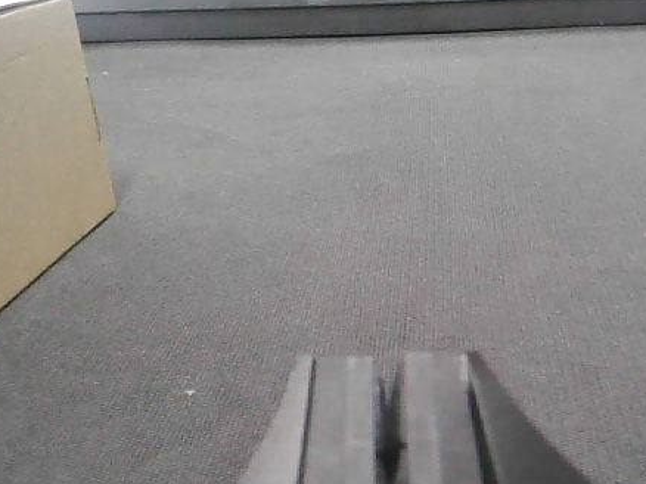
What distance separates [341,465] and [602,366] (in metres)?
0.280

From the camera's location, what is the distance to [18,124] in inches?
17.53

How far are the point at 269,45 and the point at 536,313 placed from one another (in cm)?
69.4

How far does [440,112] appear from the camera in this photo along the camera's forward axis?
0.667 meters

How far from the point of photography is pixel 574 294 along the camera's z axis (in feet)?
1.278

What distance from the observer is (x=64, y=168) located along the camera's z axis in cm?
48.9

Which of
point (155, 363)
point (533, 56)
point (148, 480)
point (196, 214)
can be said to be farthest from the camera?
point (533, 56)

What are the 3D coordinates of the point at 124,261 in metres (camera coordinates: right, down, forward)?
(-0.121, 0.012, 0.461)

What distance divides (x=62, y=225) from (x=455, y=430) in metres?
0.433

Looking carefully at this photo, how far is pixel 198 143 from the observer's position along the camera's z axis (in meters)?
0.648

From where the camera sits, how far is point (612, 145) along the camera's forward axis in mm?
567

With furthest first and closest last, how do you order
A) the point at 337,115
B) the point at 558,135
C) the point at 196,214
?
1. the point at 337,115
2. the point at 558,135
3. the point at 196,214

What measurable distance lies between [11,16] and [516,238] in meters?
0.327

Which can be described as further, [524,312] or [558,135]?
[558,135]

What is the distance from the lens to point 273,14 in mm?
991

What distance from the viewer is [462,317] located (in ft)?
1.235

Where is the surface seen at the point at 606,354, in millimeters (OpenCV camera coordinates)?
(135, 54, 342)

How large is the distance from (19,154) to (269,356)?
20.6cm

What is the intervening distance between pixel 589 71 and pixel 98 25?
68.6 centimetres

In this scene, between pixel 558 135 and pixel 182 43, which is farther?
pixel 182 43

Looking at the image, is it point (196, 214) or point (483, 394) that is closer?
point (483, 394)

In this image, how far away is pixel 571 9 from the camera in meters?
0.919

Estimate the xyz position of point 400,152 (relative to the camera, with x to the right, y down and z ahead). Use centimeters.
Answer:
(6.3, -7.3, 58.8)
